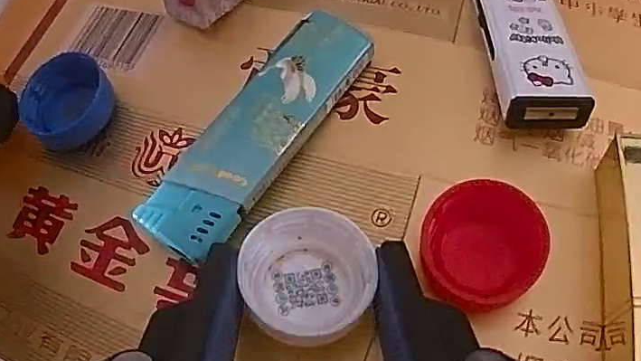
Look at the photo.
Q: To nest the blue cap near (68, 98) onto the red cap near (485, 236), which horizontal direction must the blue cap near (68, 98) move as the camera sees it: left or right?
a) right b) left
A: a
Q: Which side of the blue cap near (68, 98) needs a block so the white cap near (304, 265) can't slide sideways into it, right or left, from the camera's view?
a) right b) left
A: a
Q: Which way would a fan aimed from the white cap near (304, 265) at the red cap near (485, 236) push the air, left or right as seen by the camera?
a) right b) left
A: a
